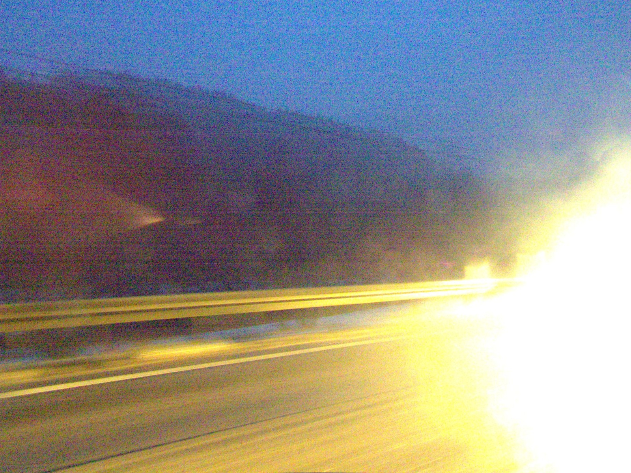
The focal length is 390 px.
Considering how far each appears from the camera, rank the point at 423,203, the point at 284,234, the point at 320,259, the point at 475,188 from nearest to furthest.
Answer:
the point at 284,234
the point at 320,259
the point at 423,203
the point at 475,188

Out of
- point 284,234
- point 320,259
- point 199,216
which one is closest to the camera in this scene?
point 284,234

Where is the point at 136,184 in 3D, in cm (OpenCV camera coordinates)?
(-983, -275, 2154)

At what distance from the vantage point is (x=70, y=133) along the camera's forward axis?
2310 cm

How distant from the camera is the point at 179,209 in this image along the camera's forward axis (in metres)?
33.7

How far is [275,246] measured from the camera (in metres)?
39.0

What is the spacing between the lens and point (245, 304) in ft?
18.2

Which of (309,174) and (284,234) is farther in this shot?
(309,174)

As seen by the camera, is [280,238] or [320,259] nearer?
[280,238]

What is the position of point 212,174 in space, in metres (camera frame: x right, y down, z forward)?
(-9.16, -5.32, 34.95)

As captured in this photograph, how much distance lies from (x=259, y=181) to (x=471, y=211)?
34610 mm

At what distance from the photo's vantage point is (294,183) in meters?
38.7

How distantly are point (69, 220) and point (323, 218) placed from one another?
29.2 m

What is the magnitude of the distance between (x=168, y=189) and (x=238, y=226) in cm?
820

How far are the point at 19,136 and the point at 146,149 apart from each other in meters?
7.36

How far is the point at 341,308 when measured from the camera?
6496 millimetres

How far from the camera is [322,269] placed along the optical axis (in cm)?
4504

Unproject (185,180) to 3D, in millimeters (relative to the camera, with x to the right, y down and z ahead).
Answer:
(-11204, -4656, 33645)

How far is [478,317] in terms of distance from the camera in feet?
25.5

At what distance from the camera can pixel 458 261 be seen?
199ft

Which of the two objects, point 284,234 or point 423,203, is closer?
point 284,234

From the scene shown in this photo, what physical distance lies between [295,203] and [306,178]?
9.19 ft

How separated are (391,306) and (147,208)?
17512 millimetres
